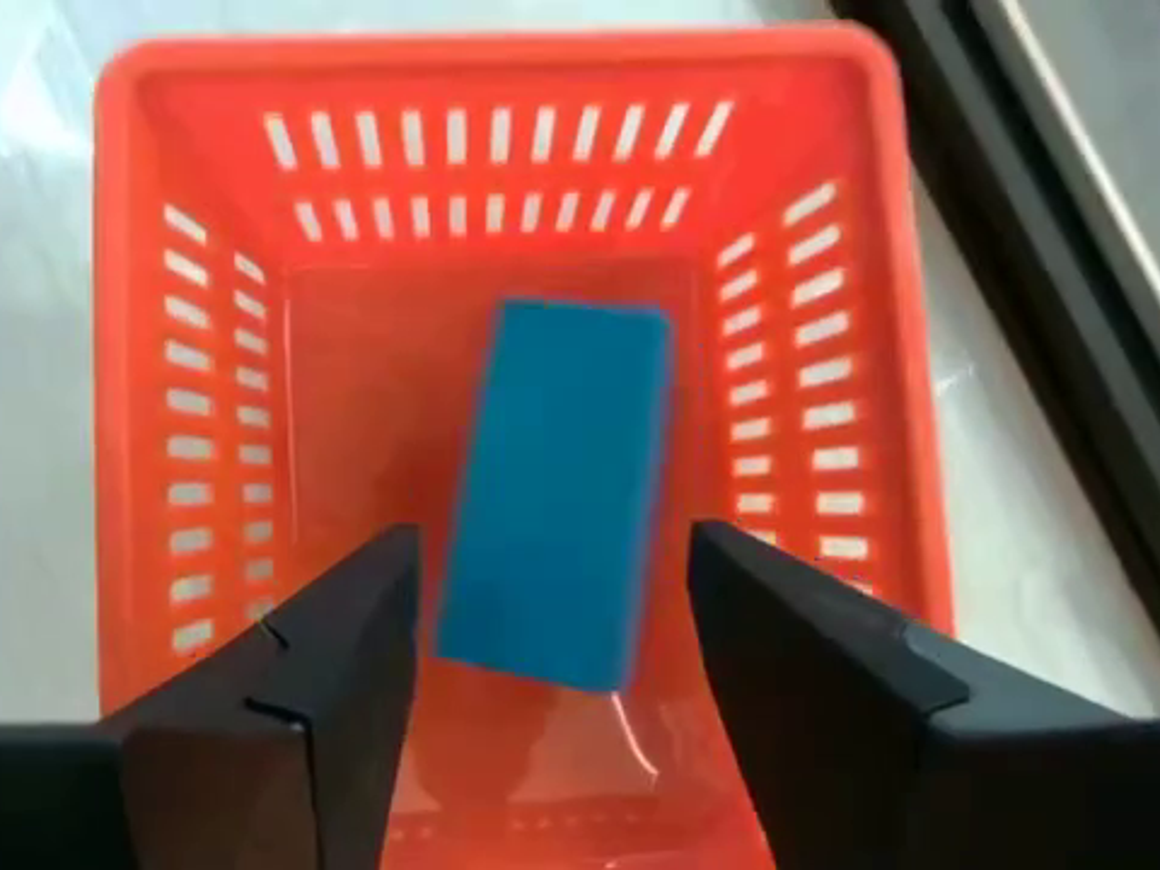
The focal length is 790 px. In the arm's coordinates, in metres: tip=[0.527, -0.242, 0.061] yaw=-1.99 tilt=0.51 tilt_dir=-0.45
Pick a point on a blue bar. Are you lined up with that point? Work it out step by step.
Blue bar: pixel (554, 491)
Going straight down, the gripper lands at: (563, 559)
Error right in the picture ≈ -0.001 m
Error up in the picture ≈ 0.012 m
Picture right, in the arm's axes = (cos(yaw), sin(yaw)) = (cos(-1.99), sin(-1.99)) = (-0.407, -0.913)
Picture up, in the arm's axes = (-sin(yaw), cos(yaw)) = (0.913, -0.407)
Move = error right × picture right + error up × picture up = -0.001 × (-0.407, -0.913) + 0.012 × (0.913, -0.407) = (0.011, -0.004) m
Target = tip + move = (0.527, -0.242) + (0.011, -0.004) = (0.538, -0.246) m
Length of the move = √(0.011² + (-0.004)²) = 0.012 m
Lined up (within 0.02 m)? 0.012 < 0.02, so yes
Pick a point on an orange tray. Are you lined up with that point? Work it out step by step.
Orange tray: pixel (192, 436)
Going straight down, the gripper lands at: (563, 559)
Error right in the picture ≈ -0.058 m
Error up in the picture ≈ 0.019 m
Picture right, in the arm's axes = (cos(yaw), sin(yaw)) = (cos(-1.99), sin(-1.99)) = (-0.407, -0.913)
Picture up, in the arm's axes = (-sin(yaw), cos(yaw)) = (0.913, -0.407)
Move = error right × picture right + error up × picture up = -0.058 × (-0.407, -0.913) + 0.019 × (0.913, -0.407) = (0.041, 0.045) m
Target = tip + move = (0.527, -0.242) + (0.041, 0.045) = (0.568, -0.197) m
Length of the move = √(0.041² + 0.045²) = 0.061 m
Lined up (within 0.02 m)? 0.061 ≥ 0.02, so no
